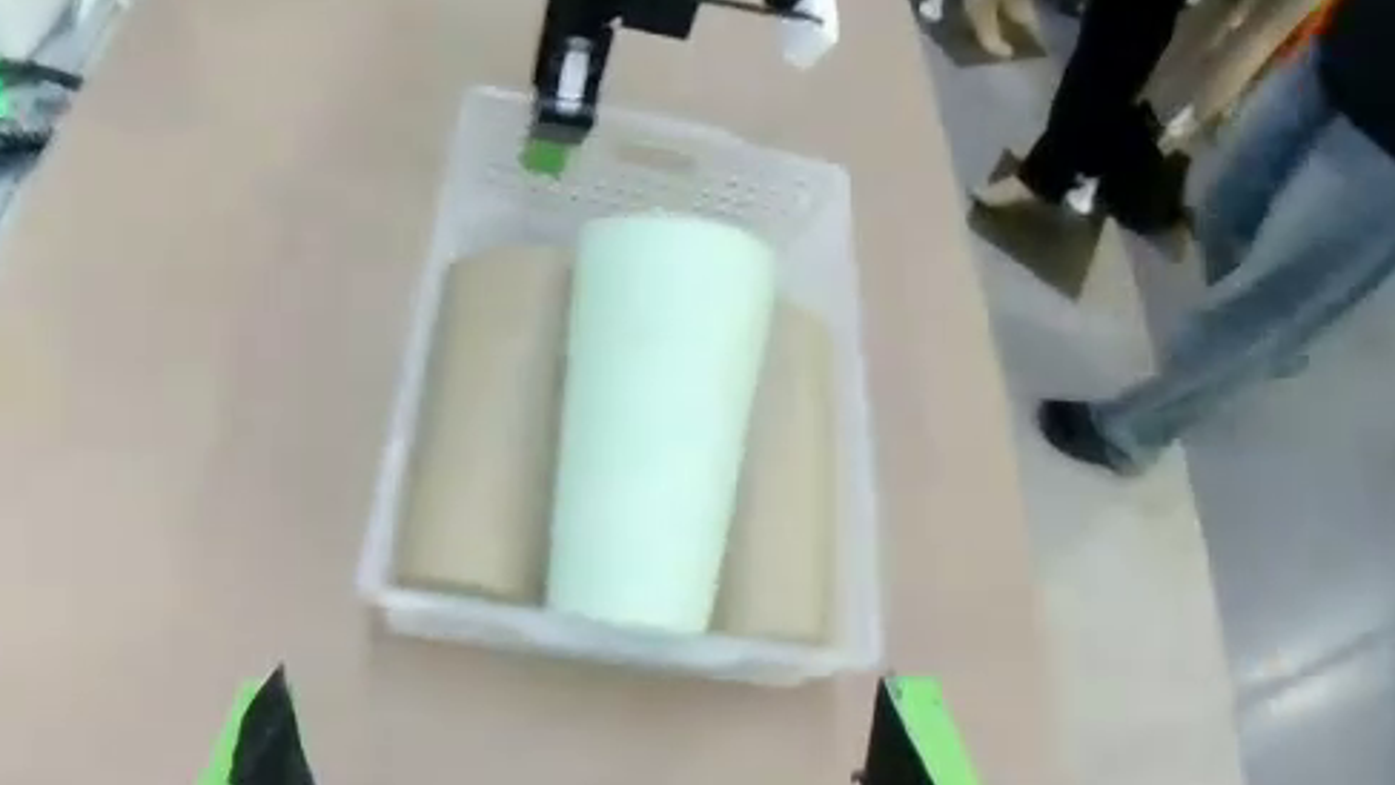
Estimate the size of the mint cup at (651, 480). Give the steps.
Physical span ~ 15.2 cm
Edge pixels: (634, 626), (682, 220)
Apparent span = sqrt((682 - 634)**2 + (626 - 220)**2) = 409 px
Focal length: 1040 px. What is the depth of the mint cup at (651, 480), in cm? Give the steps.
Distance from the camera = focal length * physical span / apparent span = 1040 * 15.2 / 409 = 38.7 cm
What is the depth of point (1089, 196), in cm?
198.5
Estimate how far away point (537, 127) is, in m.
0.470
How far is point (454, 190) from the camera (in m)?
0.515
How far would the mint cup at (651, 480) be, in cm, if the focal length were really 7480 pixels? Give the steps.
Distance from the camera = focal length * physical span / apparent span = 7480 * 15.2 / 409 = 278.0 cm
